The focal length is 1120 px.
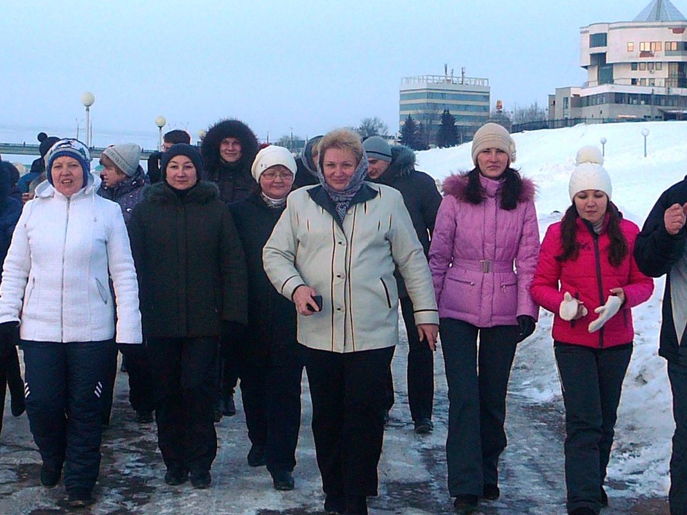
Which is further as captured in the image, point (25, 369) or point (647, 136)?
point (647, 136)

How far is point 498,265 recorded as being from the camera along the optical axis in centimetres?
625

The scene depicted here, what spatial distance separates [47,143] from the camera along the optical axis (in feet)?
34.4

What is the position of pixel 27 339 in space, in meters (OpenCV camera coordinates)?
(-1.77, 0.46, 6.19)

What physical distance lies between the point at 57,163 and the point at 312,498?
2385 millimetres

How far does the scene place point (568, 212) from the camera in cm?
609

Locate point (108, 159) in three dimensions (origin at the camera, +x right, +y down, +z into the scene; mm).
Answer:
(-1804, -750, 8480)

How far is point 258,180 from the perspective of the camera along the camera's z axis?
7162 millimetres

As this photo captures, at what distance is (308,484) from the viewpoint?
6670 millimetres

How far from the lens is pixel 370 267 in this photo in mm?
5902

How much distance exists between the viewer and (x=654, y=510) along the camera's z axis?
20.7ft

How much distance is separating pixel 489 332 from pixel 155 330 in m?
1.92

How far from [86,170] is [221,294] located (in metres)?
1.08

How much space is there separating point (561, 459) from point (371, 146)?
271 cm

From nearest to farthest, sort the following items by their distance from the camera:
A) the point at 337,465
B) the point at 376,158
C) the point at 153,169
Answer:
the point at 337,465 < the point at 376,158 < the point at 153,169

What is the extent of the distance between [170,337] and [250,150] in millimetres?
2492

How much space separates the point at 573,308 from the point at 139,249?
8.42 ft

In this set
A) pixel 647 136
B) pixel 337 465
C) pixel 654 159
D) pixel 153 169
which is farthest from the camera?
pixel 647 136

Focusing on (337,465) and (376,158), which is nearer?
(337,465)

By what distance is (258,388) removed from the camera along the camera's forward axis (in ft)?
23.2

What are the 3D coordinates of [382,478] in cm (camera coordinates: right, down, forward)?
(23, 133, 680)

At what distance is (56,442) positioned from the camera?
638cm

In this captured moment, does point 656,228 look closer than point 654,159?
Yes
